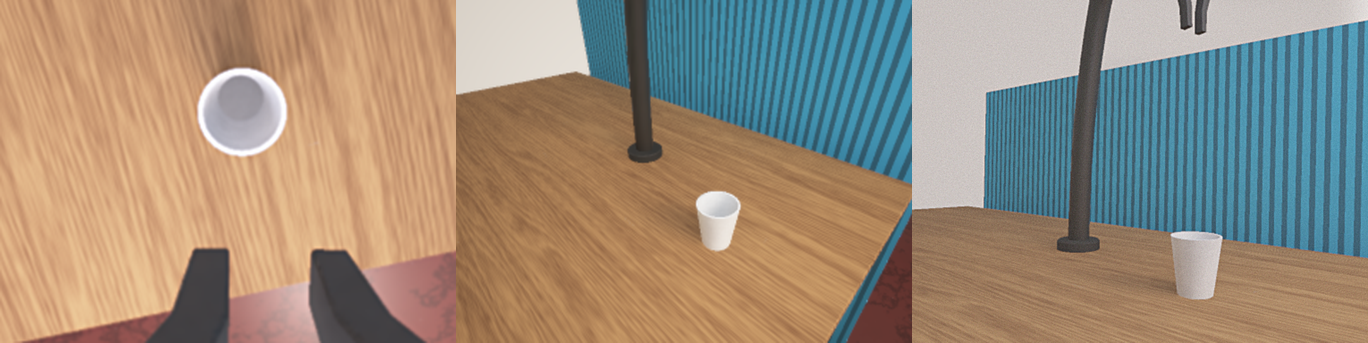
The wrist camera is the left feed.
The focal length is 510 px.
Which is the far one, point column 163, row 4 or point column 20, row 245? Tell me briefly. Point column 20, row 245 is deeper.
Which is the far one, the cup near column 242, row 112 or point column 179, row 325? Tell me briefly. The cup near column 242, row 112 is deeper.
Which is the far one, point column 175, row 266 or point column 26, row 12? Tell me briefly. Point column 175, row 266 is deeper.
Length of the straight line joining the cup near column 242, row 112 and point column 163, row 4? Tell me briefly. Around 12.2 centimeters.
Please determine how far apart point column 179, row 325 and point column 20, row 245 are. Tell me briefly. I get 48.5 centimeters.
